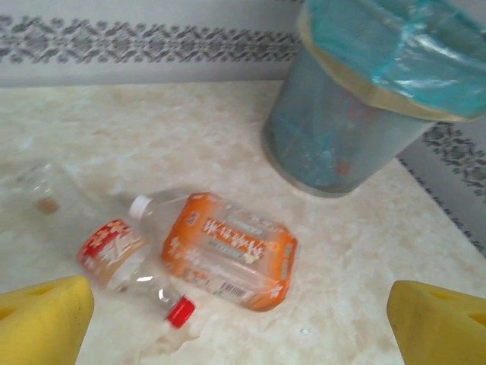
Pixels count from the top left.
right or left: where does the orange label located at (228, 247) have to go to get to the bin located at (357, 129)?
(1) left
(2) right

2

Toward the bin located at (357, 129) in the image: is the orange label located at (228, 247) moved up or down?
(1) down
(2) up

2

